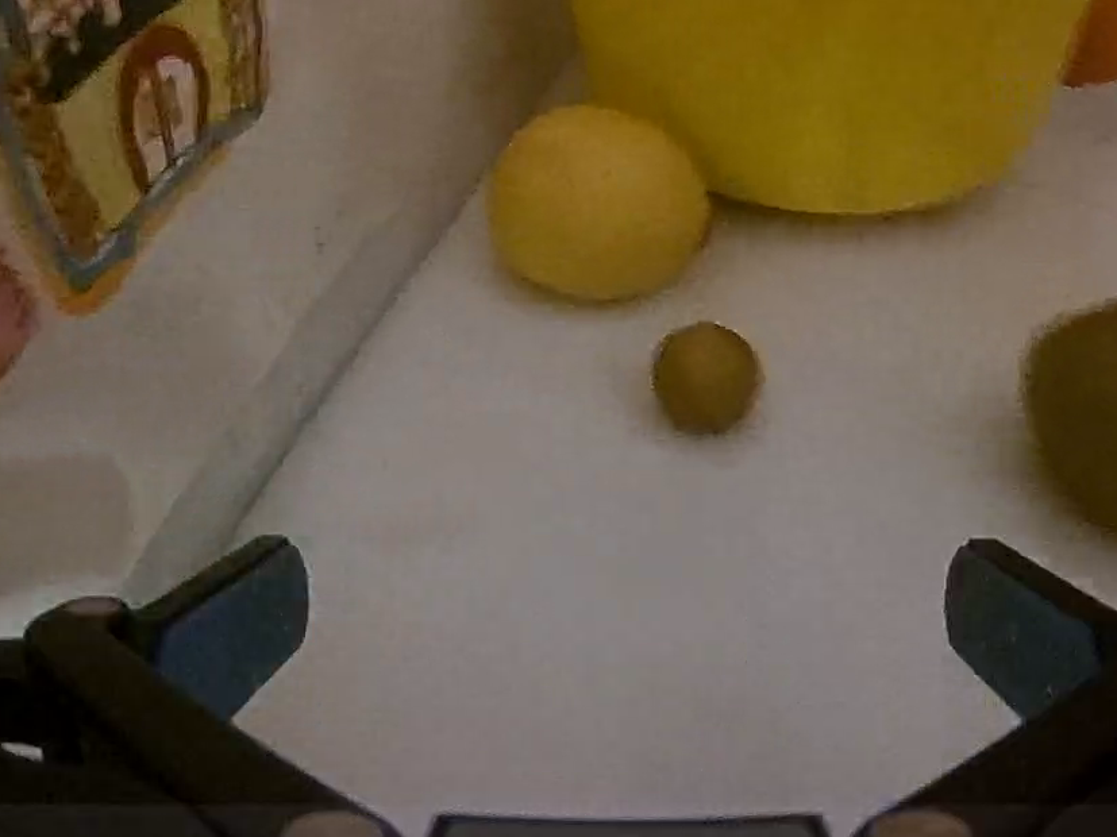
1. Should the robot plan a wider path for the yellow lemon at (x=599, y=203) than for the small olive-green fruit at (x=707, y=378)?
yes
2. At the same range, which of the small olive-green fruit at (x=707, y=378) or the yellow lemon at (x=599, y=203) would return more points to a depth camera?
the yellow lemon
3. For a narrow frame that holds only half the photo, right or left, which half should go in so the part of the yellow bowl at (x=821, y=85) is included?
right
